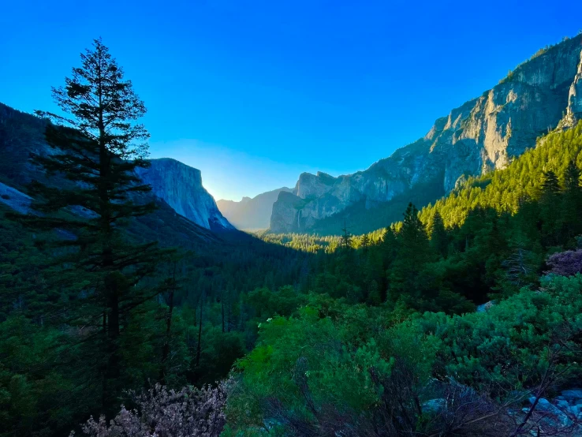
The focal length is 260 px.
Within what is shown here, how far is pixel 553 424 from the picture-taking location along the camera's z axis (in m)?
3.58

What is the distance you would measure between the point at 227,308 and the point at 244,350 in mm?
31574

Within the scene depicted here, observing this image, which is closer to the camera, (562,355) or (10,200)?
(562,355)

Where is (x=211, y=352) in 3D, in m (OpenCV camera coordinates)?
(-8.01, 13.51, 26.70)

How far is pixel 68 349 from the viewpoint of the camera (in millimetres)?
8977

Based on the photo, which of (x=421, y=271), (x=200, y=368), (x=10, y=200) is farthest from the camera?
(x=10, y=200)

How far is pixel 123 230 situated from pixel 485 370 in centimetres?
1183

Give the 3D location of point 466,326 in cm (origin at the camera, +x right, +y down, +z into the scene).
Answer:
(511, 316, 770)

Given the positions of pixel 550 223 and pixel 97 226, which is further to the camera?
pixel 550 223

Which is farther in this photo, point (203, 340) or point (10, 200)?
point (10, 200)

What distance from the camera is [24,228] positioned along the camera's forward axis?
820cm

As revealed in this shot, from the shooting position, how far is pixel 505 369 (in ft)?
18.9

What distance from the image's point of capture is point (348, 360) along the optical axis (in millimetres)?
4070

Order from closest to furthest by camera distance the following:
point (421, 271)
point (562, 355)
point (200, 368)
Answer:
point (562, 355)
point (421, 271)
point (200, 368)

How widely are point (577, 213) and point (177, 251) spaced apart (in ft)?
124

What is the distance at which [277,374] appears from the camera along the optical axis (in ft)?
27.7

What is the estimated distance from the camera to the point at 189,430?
513cm

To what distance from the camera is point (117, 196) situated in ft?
31.9

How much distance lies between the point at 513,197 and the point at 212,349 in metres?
54.1

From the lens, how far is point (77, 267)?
29.6 feet

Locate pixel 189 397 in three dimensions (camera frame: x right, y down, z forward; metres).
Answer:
(-2.30, 4.07, 5.99)

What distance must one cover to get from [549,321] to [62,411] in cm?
1869

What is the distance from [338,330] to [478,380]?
3.98 m
